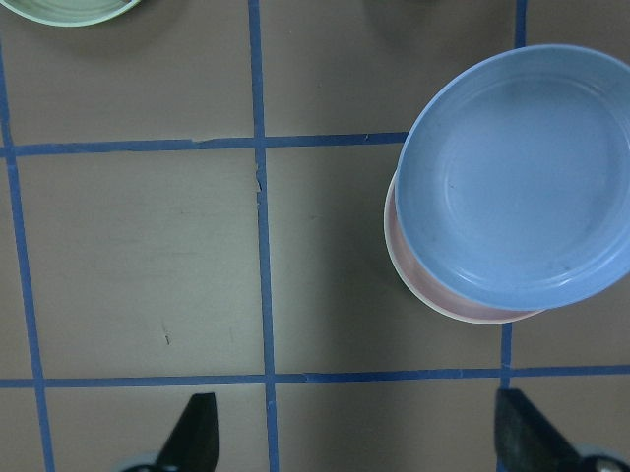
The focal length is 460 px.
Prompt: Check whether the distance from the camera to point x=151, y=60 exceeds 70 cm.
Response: Nope

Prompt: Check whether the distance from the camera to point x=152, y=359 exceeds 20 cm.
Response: Yep

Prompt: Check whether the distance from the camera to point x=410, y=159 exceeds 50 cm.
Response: Nope

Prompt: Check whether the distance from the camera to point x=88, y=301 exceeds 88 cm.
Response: Nope

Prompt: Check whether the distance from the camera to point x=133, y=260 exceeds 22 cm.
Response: Yep

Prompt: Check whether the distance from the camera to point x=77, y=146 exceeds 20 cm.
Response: Yep

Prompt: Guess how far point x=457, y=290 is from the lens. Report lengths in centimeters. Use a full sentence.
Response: The camera sees point x=457, y=290 at a depth of 38.7 cm.

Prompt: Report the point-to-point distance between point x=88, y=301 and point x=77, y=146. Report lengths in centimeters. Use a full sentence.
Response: The vector from point x=88, y=301 to point x=77, y=146 has a length of 15.7 cm.

